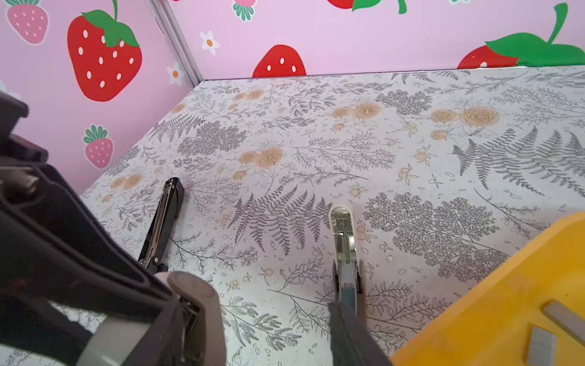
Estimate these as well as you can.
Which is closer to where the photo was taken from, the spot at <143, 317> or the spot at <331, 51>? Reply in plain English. Depth-wise, of the spot at <143, 317> and the spot at <331, 51>, the nearer is the spot at <143, 317>.
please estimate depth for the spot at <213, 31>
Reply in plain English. In camera coordinates, the spot at <213, 31> has a depth of 695 millimeters.
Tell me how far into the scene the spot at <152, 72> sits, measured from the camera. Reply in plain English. The camera sees the spot at <152, 72> at a depth of 714 millimeters.
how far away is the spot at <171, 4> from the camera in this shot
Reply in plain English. The distance from the camera to the spot at <171, 4> is 690 millimeters.
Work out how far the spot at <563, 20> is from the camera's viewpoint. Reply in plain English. The distance between the lens and the spot at <563, 20> is 431 millimeters.
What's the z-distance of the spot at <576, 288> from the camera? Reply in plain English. The camera is separated from the spot at <576, 288> by 261 millimeters.
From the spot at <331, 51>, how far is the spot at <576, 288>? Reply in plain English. The spot at <331, 51> and the spot at <576, 288> are 492 millimeters apart.
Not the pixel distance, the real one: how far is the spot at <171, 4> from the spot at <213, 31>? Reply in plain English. The distance separating the spot at <171, 4> and the spot at <213, 31> is roughly 134 millimeters.
